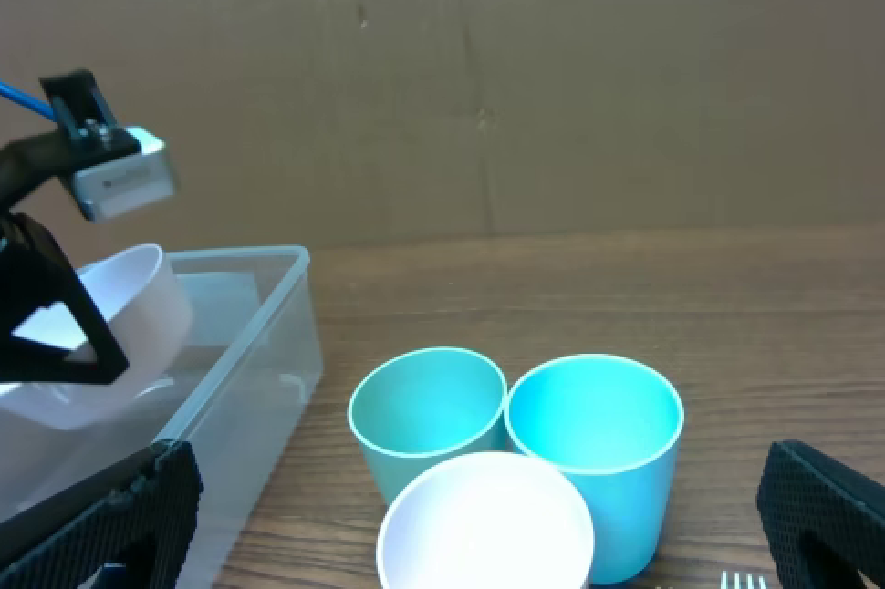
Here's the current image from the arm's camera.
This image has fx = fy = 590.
Horizontal side of the teal cup located at (595, 414) where the fingertips appear: left
The vertical direction in the picture that takes the white cup located at (486, 526) to the teal cup located at (595, 414) is up.
